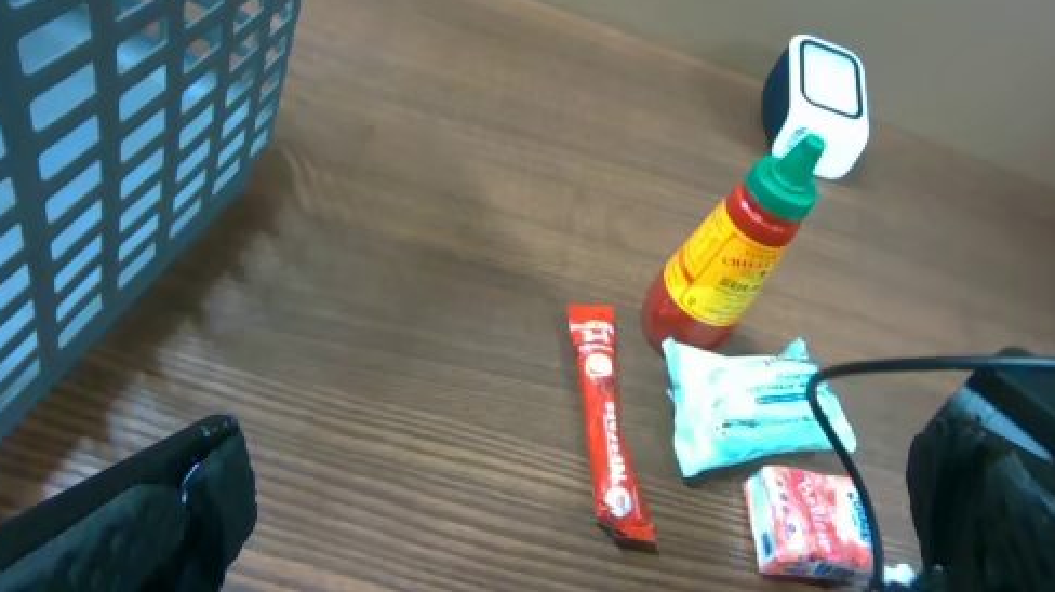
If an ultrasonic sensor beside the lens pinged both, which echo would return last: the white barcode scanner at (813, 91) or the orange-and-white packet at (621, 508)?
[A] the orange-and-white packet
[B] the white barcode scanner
[B]
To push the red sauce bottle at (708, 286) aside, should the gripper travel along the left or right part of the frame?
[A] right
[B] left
[A]
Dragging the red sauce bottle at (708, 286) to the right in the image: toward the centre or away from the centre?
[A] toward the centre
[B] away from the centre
[B]
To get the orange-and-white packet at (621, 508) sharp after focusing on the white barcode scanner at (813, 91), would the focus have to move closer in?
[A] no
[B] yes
[B]
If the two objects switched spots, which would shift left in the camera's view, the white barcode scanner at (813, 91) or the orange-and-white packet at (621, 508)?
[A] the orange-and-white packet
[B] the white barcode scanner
[B]
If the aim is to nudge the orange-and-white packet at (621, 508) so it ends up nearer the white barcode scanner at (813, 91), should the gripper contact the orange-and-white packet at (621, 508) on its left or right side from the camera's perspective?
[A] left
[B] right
[A]
